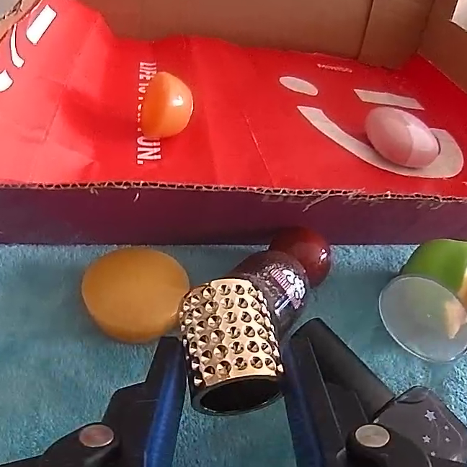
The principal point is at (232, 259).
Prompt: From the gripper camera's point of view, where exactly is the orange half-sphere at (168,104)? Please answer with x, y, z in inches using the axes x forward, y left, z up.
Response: (9.0, 1.3, 2.8)

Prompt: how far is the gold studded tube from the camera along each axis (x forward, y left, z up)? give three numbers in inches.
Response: (4.5, 0.1, -0.8)

